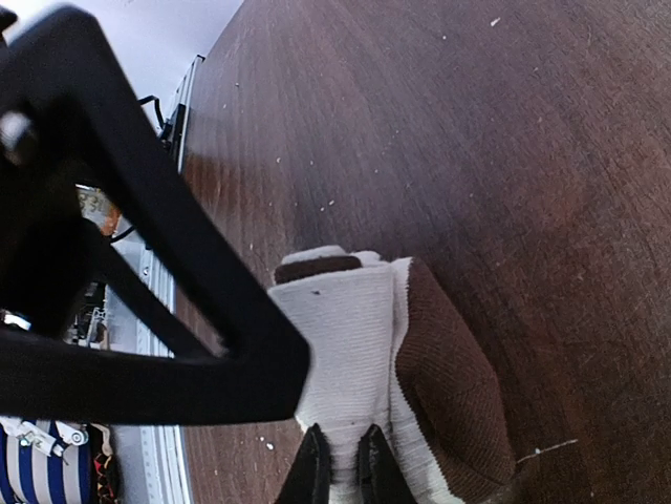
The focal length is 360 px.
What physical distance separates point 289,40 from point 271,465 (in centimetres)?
25.2

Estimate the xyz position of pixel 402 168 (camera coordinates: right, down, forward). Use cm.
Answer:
(2.1, -2.7, 11.8)

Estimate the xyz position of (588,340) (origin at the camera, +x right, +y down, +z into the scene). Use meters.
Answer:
(0.056, 0.020, 0.065)

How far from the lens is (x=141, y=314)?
10.8 cm

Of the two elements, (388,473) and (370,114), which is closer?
(388,473)

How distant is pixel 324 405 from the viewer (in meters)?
0.083

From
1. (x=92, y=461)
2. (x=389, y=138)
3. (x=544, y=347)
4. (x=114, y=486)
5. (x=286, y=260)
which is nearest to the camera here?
(x=544, y=347)

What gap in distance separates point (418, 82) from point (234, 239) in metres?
0.136

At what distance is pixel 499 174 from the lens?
9.0 cm

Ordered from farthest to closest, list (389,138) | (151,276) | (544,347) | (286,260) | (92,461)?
1. (92,461)
2. (151,276)
3. (389,138)
4. (286,260)
5. (544,347)

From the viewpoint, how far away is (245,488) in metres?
0.150

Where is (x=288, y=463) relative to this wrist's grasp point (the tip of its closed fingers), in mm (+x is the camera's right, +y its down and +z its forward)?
(-23, 35, 38)

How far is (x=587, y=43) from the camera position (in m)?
0.072

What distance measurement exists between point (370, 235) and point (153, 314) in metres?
0.081

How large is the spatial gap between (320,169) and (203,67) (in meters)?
0.361

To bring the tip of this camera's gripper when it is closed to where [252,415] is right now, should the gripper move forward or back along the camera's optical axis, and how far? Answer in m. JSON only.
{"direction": "back", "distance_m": 0.036}

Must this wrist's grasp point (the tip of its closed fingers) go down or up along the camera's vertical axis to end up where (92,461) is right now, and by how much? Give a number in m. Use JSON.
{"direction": "down", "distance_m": 0.511}

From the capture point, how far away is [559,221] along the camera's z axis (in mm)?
75

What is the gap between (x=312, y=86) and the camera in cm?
17.3

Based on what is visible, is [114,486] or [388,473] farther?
[114,486]

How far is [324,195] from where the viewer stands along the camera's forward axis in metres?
0.146

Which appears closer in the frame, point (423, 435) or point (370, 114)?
point (423, 435)

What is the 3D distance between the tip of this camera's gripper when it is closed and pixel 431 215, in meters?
0.071

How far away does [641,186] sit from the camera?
60mm

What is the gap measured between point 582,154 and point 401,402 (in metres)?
0.078

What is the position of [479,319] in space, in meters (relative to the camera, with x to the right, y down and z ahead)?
(0.036, 0.018, 0.087)
